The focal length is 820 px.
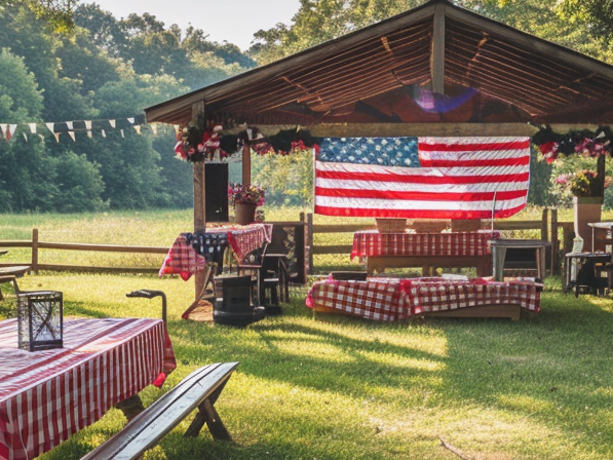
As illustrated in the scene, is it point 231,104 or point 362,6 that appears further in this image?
point 362,6

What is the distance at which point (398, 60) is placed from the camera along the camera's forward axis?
11.2 m

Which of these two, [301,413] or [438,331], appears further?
[438,331]

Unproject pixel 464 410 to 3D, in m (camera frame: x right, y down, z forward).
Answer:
(1.11, 1.25, 5.62)

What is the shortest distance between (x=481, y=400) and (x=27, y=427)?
3.49 m

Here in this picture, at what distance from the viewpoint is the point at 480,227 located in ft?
47.3

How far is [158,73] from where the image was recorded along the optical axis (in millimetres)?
74959

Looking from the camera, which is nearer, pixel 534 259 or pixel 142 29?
pixel 534 259

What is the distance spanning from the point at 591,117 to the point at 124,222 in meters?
28.9

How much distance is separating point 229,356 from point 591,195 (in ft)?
22.1

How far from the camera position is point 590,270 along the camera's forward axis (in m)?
11.4

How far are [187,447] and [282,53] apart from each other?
26.8 m

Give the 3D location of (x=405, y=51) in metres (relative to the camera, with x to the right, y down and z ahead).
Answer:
(1.32, -2.36, 10.69)

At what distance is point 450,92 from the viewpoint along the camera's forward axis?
13.1 metres

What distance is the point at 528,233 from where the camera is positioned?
18.3 meters

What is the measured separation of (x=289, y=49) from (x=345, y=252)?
1730cm

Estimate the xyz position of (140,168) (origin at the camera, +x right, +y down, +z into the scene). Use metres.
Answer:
(-10.57, -4.01, 55.08)

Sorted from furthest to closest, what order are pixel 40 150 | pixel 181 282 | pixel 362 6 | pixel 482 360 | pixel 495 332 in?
pixel 40 150 → pixel 362 6 → pixel 181 282 → pixel 495 332 → pixel 482 360

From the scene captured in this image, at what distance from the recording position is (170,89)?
6581 cm

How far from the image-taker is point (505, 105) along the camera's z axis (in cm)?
1320

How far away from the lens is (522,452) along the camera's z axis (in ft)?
15.2

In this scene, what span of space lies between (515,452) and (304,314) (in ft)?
18.5

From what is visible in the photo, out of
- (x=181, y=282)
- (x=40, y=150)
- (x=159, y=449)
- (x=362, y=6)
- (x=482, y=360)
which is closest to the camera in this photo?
(x=159, y=449)
